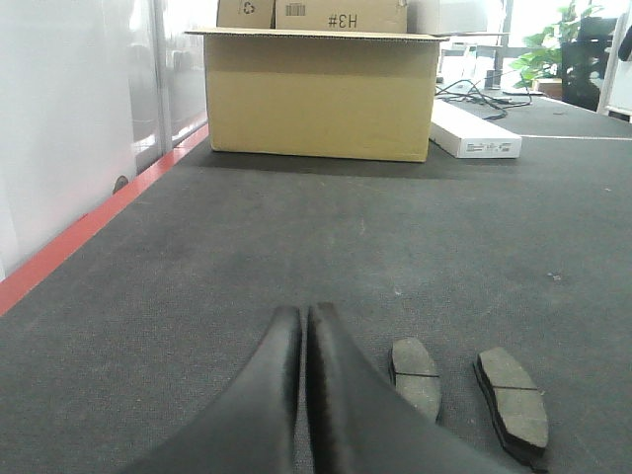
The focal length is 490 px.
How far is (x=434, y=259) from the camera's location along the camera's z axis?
574 mm

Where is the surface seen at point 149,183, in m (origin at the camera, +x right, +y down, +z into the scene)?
(-0.257, -0.054, 0.816)

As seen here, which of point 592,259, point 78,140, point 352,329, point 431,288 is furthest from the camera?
point 78,140

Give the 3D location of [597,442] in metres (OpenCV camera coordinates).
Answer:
(0.194, 0.150, 0.324)

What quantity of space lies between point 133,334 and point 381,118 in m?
0.683

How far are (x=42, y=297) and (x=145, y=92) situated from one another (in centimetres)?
58.9

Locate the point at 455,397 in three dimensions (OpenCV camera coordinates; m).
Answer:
(0.111, 0.133, 0.360)

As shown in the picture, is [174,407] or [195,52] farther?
[195,52]

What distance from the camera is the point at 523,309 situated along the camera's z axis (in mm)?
474

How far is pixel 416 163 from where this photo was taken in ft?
3.225

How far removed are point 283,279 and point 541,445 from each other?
28.1 cm

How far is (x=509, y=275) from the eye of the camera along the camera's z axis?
54.0 centimetres

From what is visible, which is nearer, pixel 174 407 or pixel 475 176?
pixel 174 407

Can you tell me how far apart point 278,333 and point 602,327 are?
0.451 meters

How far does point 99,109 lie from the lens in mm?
760

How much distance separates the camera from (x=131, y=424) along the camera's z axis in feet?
1.079

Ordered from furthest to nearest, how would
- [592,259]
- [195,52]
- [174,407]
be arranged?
[195,52] → [592,259] → [174,407]

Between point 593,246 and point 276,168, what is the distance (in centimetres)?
53.2

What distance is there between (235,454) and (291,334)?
0.133 ft

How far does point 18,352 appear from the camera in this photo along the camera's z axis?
1.298ft

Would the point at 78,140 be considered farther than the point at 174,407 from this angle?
Yes

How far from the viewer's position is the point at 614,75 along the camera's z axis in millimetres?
2041

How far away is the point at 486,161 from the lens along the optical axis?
40.00 inches
